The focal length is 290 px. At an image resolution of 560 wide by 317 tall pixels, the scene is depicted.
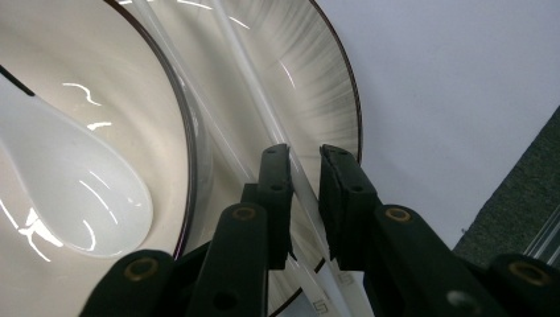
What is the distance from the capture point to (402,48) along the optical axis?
5.86 inches

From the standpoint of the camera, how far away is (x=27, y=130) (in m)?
0.100

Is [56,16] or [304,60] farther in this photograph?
[304,60]

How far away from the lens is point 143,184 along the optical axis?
0.117m

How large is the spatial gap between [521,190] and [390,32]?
0.961 metres

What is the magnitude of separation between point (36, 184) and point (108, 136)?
3.2 cm

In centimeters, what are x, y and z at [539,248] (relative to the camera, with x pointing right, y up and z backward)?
(76.1, -26.6, -83.6)

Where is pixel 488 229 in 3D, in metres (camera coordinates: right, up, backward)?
(0.610, -0.208, -0.834)

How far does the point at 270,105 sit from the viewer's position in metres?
0.128

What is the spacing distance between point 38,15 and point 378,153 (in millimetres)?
146

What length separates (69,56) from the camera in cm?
11.2

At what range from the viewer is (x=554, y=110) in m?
0.150

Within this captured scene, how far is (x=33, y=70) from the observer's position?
0.113m

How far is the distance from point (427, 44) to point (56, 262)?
0.204 m

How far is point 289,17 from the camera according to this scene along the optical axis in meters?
0.127

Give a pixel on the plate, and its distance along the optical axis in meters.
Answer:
[324,86], 0.126 meters

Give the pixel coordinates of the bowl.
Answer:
[141, 86]

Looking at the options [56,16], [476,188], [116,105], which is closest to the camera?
[56,16]

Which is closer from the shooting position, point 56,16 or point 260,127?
point 56,16
